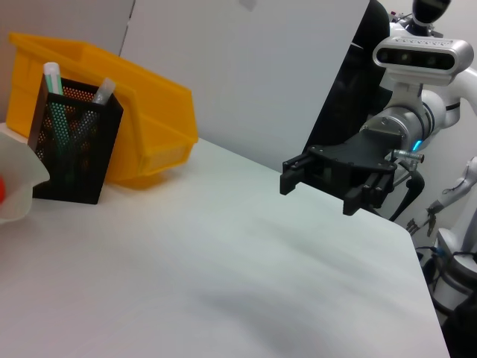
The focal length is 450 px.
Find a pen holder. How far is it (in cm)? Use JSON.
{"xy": [73, 130], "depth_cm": 44.1}
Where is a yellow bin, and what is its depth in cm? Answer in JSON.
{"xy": [156, 138], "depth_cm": 63.5}
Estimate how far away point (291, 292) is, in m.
0.469
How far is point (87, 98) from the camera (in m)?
0.501
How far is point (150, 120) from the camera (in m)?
0.639
